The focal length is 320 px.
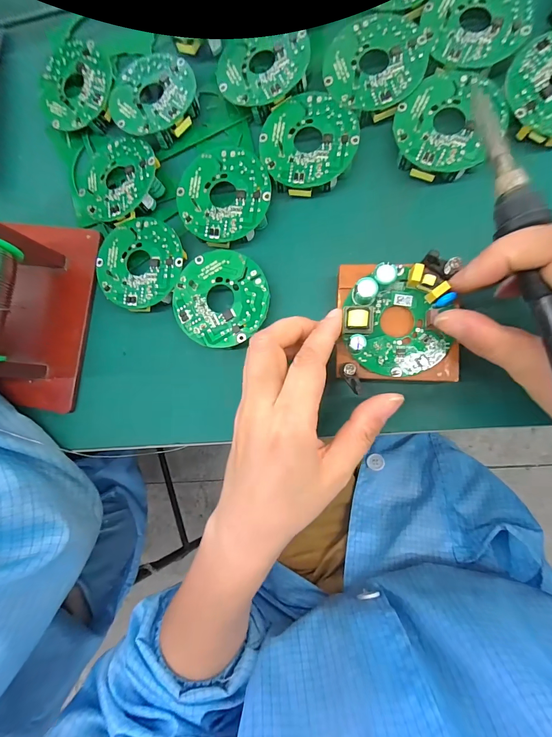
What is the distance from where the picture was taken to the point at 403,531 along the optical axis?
319mm

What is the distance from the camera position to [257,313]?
0.691 ft

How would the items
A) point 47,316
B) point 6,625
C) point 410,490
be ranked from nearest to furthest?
point 6,625, point 47,316, point 410,490

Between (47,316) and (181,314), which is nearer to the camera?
(181,314)

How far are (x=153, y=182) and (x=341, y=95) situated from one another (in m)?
0.139

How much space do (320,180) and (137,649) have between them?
0.345 meters

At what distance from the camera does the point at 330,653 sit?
0.693 feet

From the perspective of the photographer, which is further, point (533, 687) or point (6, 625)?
point (6, 625)

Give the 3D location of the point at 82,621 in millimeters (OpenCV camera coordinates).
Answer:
(-262, 343, 429)

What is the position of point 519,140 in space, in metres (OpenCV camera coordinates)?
(0.155, -0.146, 0.202)

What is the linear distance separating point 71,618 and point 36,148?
1.742 feet

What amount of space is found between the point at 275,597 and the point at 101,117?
1.525 ft

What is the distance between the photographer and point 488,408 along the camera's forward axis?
0.194 metres

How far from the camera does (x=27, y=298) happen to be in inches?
9.86

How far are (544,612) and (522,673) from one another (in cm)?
8.2

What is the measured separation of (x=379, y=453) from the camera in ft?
1.208

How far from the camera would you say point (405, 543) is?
1.027ft

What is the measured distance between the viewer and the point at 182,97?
0.222 metres

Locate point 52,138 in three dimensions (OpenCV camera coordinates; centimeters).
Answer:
(-17.8, -18.3, 25.1)

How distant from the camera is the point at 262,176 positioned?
213mm

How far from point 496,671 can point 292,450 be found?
0.179 meters

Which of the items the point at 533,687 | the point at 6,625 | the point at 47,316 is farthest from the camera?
the point at 47,316

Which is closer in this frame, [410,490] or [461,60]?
[461,60]
